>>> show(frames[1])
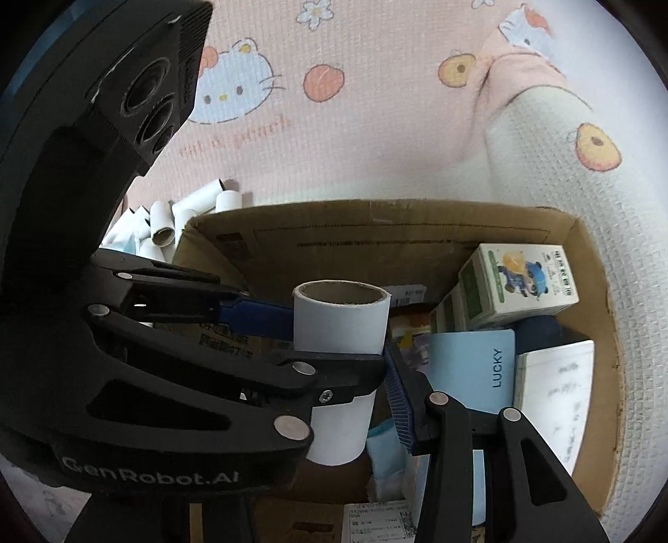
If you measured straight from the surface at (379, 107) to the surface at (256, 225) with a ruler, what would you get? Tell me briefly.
The distance is about 0.320 metres.
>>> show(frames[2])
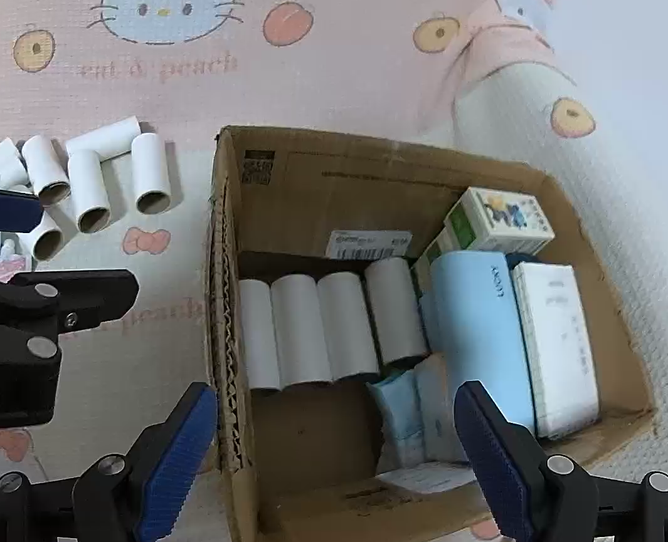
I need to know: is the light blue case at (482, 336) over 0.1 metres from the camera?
yes
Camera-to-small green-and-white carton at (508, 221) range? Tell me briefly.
Depth: 0.288 metres.
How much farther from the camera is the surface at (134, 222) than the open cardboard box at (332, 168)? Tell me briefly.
Something like 0.049 metres.
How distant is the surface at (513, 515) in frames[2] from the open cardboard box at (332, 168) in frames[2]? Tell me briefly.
My estimate is 0.244 metres.
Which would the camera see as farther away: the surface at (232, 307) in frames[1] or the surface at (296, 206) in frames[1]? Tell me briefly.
Looks like the surface at (296, 206) in frames[1].
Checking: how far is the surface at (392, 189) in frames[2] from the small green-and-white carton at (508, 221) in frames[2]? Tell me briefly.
It comes to 0.098 metres.
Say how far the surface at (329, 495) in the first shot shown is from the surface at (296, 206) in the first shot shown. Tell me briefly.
approx 0.272 metres
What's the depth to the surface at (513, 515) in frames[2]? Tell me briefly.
It's roughly 0.067 metres from the lens.
